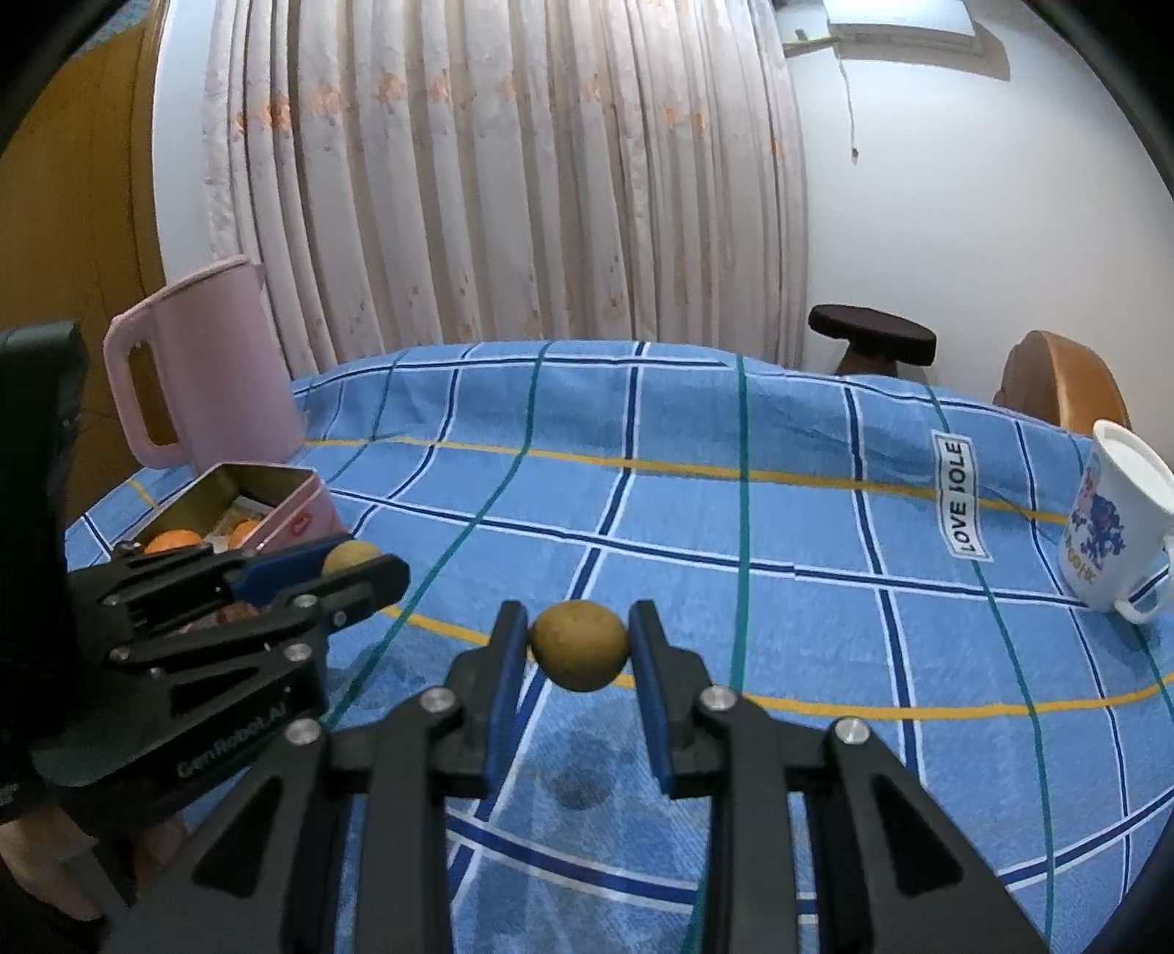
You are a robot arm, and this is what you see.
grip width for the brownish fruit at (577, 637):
2.5 cm.
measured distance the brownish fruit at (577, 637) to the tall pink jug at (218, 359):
40.3 cm.
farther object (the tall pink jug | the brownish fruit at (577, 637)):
The tall pink jug.
